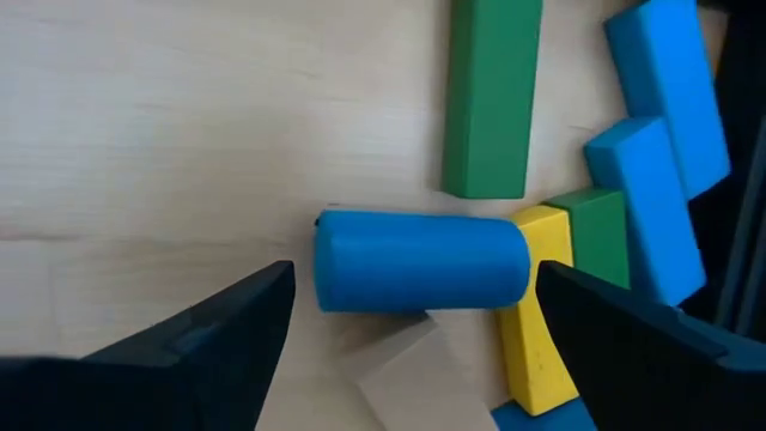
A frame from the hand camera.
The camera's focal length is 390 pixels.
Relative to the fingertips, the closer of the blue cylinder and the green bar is the blue cylinder.
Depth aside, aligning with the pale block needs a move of 0cm to the left and 3cm down.
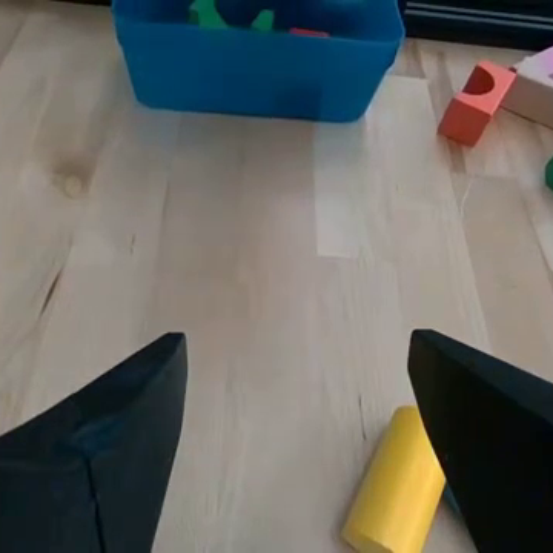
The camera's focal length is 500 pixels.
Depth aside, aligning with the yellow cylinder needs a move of 5cm to the right and 9cm down.
